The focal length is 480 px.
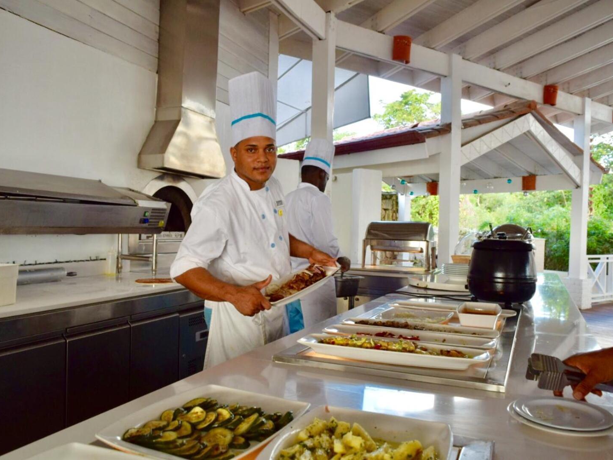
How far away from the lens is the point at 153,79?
4367 millimetres

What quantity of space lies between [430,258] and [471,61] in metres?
3.81

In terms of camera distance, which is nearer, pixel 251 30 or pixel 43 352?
pixel 43 352

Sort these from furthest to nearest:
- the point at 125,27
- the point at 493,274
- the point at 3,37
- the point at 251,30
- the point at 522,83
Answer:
the point at 522,83 → the point at 251,30 → the point at 125,27 → the point at 3,37 → the point at 493,274

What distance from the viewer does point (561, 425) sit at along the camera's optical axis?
987 mm

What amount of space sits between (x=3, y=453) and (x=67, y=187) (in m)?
1.65

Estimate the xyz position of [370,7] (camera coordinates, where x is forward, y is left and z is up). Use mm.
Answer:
(6000, -807, 2786)

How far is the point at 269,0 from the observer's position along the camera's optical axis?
16.1 feet

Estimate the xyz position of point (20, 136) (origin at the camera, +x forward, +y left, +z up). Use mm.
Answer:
(3242, 1951, 634)

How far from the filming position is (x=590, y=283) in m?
9.66

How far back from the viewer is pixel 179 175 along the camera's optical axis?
462 cm

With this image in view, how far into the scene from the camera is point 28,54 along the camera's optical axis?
10.7 ft

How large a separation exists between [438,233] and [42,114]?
18.5ft

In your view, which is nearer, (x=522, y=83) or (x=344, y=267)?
(x=344, y=267)

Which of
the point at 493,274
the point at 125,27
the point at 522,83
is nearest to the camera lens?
the point at 493,274

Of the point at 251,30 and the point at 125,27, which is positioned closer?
the point at 125,27

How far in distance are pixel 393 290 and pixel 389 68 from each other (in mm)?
4271

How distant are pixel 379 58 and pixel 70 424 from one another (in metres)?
5.24

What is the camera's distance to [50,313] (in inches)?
98.3

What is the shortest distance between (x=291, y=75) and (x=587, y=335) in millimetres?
7828

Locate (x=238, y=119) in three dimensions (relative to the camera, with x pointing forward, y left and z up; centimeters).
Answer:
(220, 31, 51)

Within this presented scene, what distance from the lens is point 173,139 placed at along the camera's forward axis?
411 centimetres

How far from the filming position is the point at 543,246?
10453 millimetres
